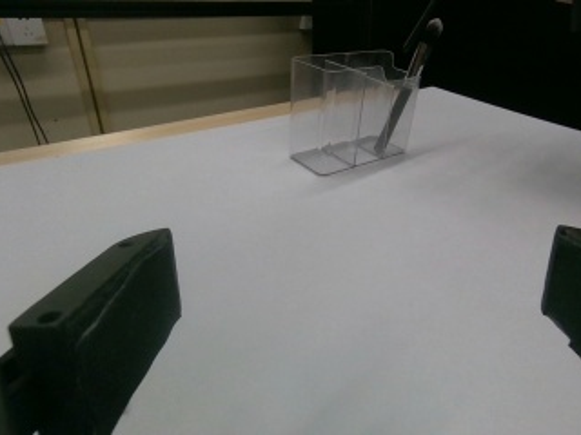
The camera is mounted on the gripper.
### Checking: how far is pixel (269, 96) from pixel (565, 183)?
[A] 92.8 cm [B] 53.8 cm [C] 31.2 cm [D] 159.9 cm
[D]

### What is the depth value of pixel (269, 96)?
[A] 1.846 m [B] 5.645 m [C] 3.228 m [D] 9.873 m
[A]

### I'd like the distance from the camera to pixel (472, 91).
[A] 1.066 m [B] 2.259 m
[A]

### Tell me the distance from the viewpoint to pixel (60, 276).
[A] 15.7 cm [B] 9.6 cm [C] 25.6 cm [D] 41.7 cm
[C]

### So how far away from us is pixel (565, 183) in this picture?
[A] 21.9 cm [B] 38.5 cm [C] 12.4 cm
[B]

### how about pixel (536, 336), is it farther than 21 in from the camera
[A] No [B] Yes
[A]

